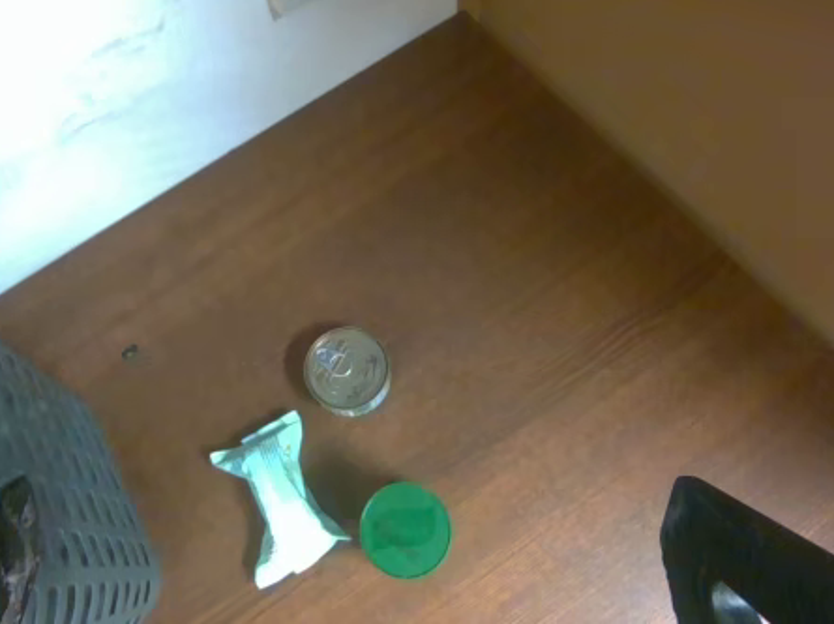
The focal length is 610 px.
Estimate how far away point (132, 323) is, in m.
0.615
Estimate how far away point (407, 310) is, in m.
0.587
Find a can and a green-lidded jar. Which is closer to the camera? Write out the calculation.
Can: pixel (347, 362), depth ≈ 54.0 cm
Green-lidded jar: pixel (405, 514), depth ≈ 43.7 cm
Comparison: 43.7 < 54.0
Closer: green-lidded jar
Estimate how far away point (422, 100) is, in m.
0.683
